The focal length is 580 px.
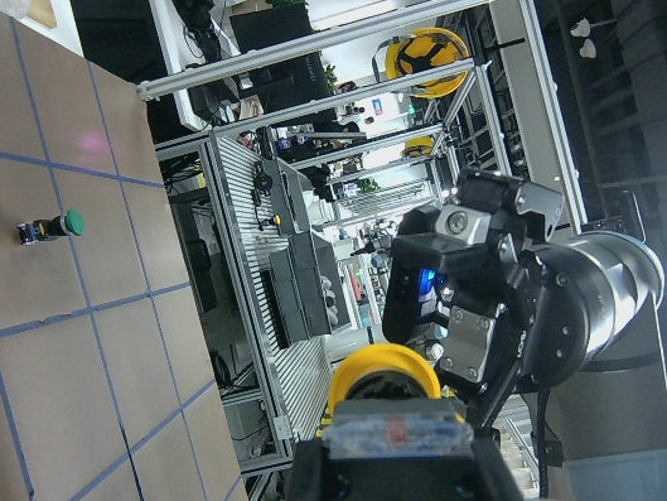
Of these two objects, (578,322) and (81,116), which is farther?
(81,116)

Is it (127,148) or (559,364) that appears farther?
(127,148)

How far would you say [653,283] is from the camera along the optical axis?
405mm

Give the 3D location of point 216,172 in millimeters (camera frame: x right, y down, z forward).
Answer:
(-411, -274, 2074)

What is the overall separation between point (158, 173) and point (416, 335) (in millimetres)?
1221

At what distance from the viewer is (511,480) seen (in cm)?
13.1

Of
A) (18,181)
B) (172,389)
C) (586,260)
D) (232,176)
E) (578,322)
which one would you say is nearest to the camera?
(578,322)

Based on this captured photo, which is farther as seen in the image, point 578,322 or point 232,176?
point 232,176

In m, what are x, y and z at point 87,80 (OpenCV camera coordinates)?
(-0.480, -0.333, 1.163)

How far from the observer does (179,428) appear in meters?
1.153

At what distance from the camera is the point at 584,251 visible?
1.054ft

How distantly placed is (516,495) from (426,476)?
0.064 ft

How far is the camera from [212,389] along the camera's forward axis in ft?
4.549

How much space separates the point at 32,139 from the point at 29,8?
12.13 inches

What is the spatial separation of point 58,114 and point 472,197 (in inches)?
38.13

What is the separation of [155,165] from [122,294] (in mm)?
441

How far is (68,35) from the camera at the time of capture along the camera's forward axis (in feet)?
4.208

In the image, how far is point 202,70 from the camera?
4.631ft

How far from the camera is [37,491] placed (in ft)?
2.354

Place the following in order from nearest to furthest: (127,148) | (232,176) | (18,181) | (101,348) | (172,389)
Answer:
(18,181), (101,348), (172,389), (127,148), (232,176)

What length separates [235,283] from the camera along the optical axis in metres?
2.041

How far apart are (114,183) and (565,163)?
1001 millimetres

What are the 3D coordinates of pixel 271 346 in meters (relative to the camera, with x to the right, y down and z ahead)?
(-0.225, 0.349, 2.127)
